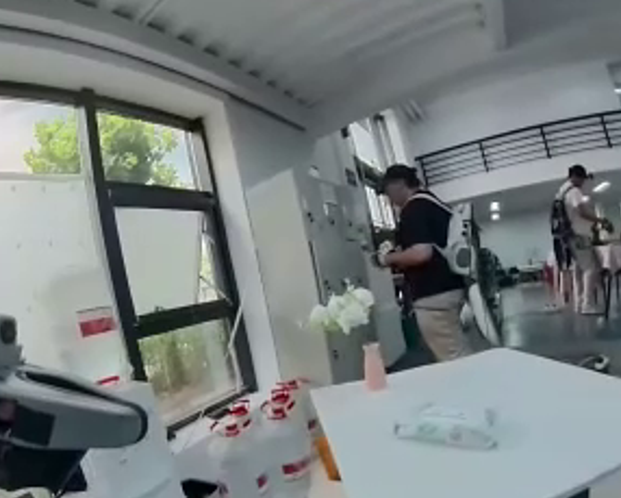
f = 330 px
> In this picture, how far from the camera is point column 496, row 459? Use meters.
Approximately 0.436 meters.
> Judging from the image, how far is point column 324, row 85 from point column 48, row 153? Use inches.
I get 98.0 inches.
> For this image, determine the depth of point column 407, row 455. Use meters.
Estimated at 0.501 meters.
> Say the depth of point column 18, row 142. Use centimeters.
The camera is 144.2 centimeters from point column 18, row 142.
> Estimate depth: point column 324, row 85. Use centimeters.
It's 322.5 centimeters away.
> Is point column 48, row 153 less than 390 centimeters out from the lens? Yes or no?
Yes.
